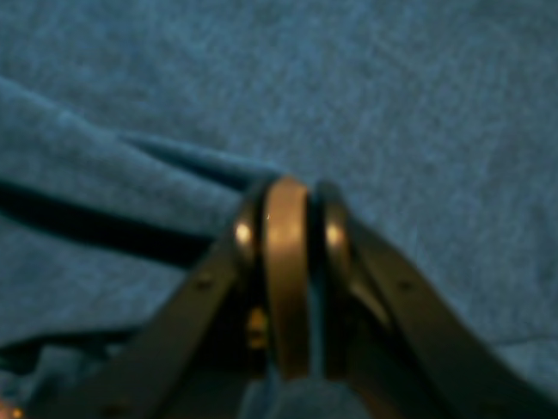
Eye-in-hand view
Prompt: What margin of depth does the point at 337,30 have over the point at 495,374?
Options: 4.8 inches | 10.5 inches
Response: 4.8 inches

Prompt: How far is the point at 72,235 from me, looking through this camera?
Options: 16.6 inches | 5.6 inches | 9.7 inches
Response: 5.6 inches

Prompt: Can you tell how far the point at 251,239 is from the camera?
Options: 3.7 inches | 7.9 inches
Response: 3.7 inches

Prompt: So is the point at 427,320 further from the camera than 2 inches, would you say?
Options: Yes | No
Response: Yes

